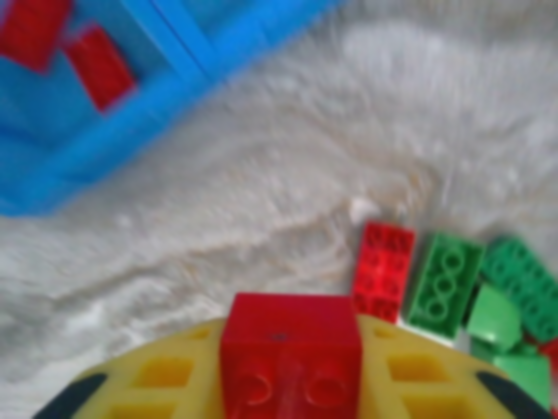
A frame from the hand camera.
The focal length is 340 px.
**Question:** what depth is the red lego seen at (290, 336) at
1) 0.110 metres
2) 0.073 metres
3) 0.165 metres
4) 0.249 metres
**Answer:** 2)

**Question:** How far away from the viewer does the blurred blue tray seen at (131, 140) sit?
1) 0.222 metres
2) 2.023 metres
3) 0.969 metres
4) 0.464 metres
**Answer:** 1)

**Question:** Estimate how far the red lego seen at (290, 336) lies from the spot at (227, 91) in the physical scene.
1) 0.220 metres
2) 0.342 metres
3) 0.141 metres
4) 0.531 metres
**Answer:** 1)

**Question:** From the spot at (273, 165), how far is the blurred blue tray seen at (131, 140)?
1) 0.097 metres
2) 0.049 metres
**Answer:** 1)

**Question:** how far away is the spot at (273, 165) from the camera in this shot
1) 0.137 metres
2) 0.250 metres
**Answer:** 2)

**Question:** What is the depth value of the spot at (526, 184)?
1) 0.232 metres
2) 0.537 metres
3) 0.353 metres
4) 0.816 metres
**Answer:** 1)

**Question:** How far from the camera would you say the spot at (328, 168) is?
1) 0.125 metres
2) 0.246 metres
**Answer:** 2)

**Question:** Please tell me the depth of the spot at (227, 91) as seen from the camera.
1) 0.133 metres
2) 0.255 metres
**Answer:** 2)

